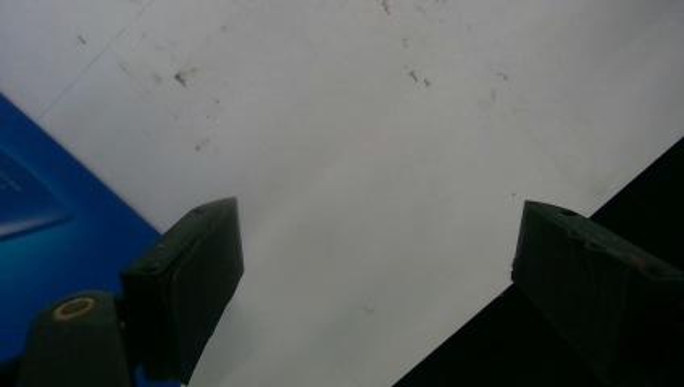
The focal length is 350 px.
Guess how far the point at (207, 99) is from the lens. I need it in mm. Roughly 216 millimeters from the viewpoint.
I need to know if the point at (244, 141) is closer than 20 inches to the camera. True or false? True
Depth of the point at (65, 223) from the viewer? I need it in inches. About 6.6 inches.
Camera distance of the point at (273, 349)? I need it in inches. 9.9 inches from the camera.
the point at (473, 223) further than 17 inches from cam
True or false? False
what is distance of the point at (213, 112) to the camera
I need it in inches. It's 8.6 inches away.
